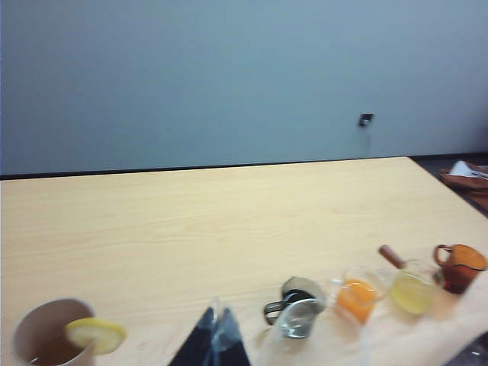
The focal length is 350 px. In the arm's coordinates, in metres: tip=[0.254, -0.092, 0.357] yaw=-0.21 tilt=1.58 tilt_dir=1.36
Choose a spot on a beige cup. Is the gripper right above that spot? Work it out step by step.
Beige cup: pixel (46, 335)
Going straight down, the gripper lands: below the picture
Offset right in the picture ≈ -0.186 m
Offset up in the picture ≈ 0.174 m
Picture right, in the arm's axes = (cos(yaw), sin(yaw)) = (cos(-0.21), sin(-0.21)) = (0.978, -0.208)
Picture up, in the arm's axes = (-sin(yaw), cos(yaw)) = (0.208, 0.978)
Move = offset right × picture right + offset up × picture up = -0.186 × (0.978, -0.208) + 0.174 × (0.208, 0.978) = (-0.146, 0.209) m
Goal = tip + move = (0.254, -0.092) + (-0.146, 0.209) = (0.108, 0.117) m
Distance to move = √((-0.146)² + 0.209²) = 0.255 m
Lined up (within 0.02 m)? 0.255 ≥ 0.02, so no
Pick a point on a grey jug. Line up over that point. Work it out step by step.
Grey jug: pixel (296, 300)
Going straight down, the gripper lands: below the picture
Offset right in the picture ≈ 0.088 m
Offset up in the picture ≈ 0.261 m
Picture right, in the arm's axes = (cos(yaw), sin(yaw)) = (cos(-0.21), sin(-0.21)) = (0.978, -0.208)
Picture up, in the arm's axes = (-sin(yaw), cos(yaw)) = (0.208, 0.978)
Move = offset right × picture right + offset up × picture up = 0.088 × (0.978, -0.208) + 0.261 × (0.208, 0.978) = (0.140, 0.237) m
Goal = tip + move = (0.254, -0.092) + (0.140, 0.237) = (0.394, 0.145) m
Distance to move = √(0.140² + 0.237²) = 0.275 m
Lined up already (within 0.02 m)? 0.275 ≥ 0.02, so no
